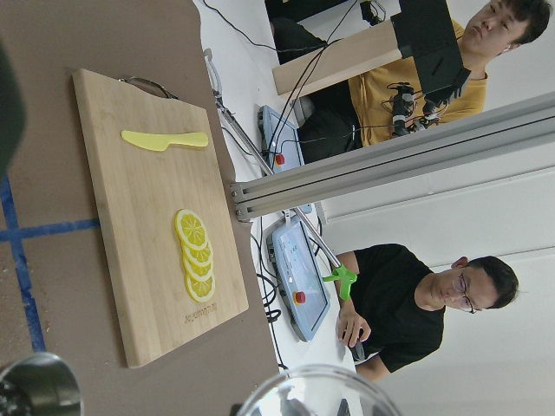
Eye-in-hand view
<question>Estimate depth: the spot at pixel (523, 357). I need it in metres. Just the number.</question>
<answer>2.26</answer>
<question>Not the pixel distance, the real one: how far is the spot at pixel (368, 172) from the spot at pixel (234, 35), in metres? Just the number.</question>
<answer>0.72</answer>
<question>2 metres: is the spot at pixel (234, 35) farther than that from the camera? Answer yes or no.</question>
<answer>No.</answer>
<question>Distance of the spot at pixel (529, 250) from the lens, in metres? Just the number.</question>
<answer>2.20</answer>
<question>What is the depth separation between the spot at pixel (235, 369) and the spot at pixel (357, 301), the farther of the two, in metres? Just the number.</question>
<answer>1.01</answer>
<question>Camera distance of the spot at pixel (368, 172), in metres? Just the number.</question>
<answer>0.59</answer>
